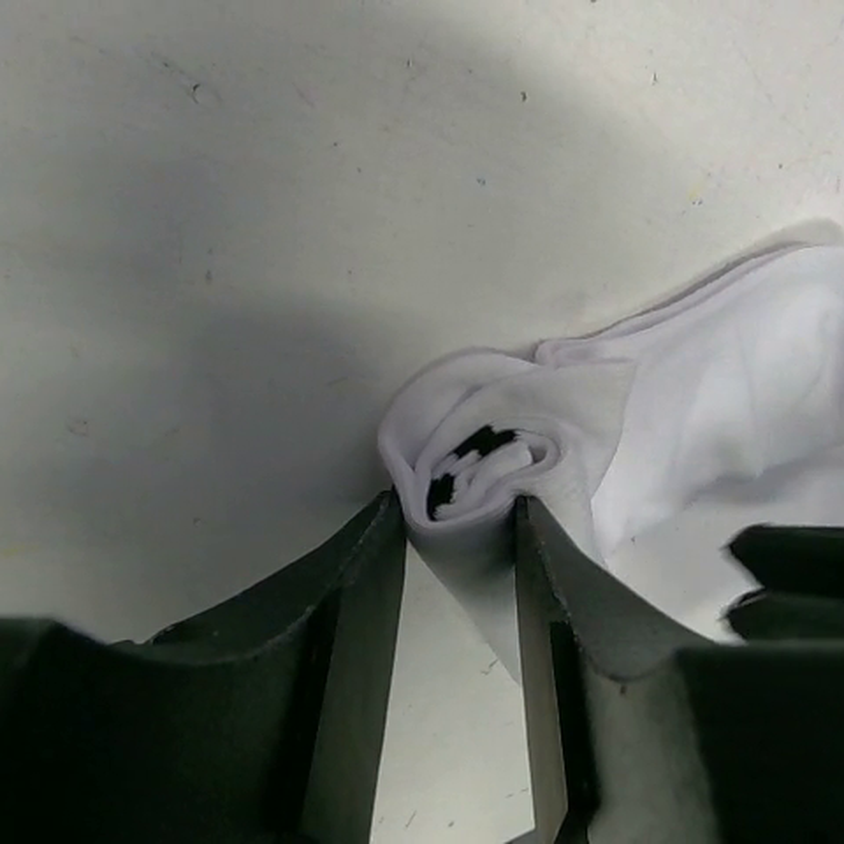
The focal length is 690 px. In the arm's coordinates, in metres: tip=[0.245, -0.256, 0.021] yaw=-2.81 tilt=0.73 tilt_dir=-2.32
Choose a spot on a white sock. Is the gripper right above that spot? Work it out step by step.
White sock: at (753, 378)
Spot straight below the gripper: (458, 508)
Offset right in the image ≈ 0.117 m
Offset up in the image ≈ -0.007 m (measured in the arm's xy plane; from this camera angle, the point appears above the landing spot)
Image right, in the arm's axes = (cos(yaw), sin(yaw)) = (cos(-2.81), sin(-2.81)) = (-0.946, -0.326)
Image up, in the arm's axes = (-sin(yaw), cos(yaw)) = (0.326, -0.946)
Move = offset right * image right + offset up * image up = 0.117 * (-0.946, -0.326) + (-0.007) * (0.326, -0.946) = (-0.113, -0.032) m
New position = tip + move = (0.245, -0.256) + (-0.113, -0.032) = (0.132, -0.288) m
Length of the move = sqrt((-0.113)^2 + (-0.032)^2) = 0.117 m
Lined up (within 0.02 m)? 0.117 >= 0.02, so no
